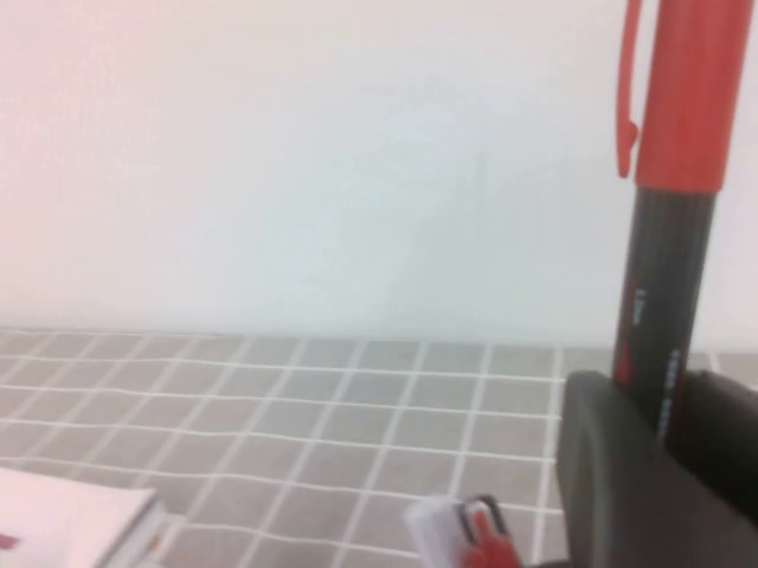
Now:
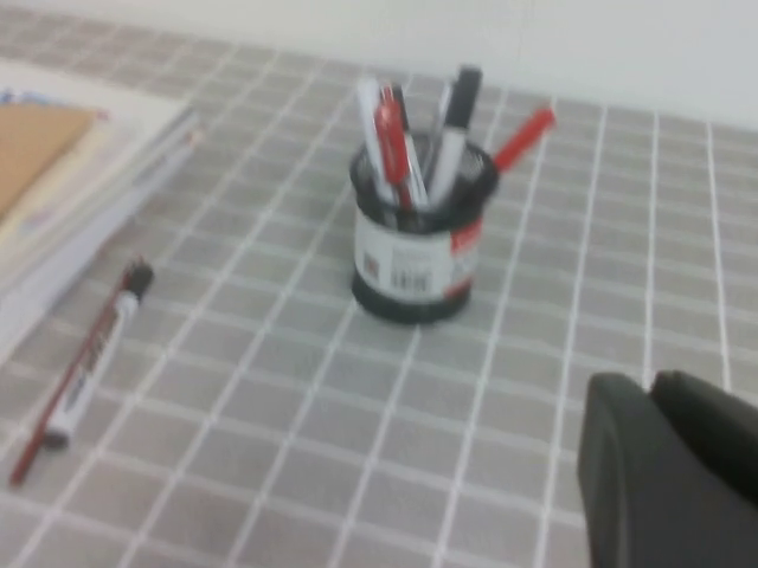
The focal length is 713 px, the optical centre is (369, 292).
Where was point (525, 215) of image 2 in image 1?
out of view
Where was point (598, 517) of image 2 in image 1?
on the gripper
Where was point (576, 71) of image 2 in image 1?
[744, 323]
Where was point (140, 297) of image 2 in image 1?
out of view
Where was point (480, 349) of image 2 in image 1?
out of view
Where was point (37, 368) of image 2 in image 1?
out of view
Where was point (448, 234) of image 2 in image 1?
out of view
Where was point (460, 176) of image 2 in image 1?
out of view
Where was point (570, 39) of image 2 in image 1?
[726, 282]
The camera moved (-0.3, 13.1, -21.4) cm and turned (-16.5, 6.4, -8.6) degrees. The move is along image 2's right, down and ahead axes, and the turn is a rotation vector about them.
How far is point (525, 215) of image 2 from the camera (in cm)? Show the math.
In image 1: out of view, so can't triangulate
Depth by eye ≈ 57.1 cm
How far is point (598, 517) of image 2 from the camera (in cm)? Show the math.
In image 1: it moves with the camera, so can't triangulate
Depth by eye ≈ 10.9 cm
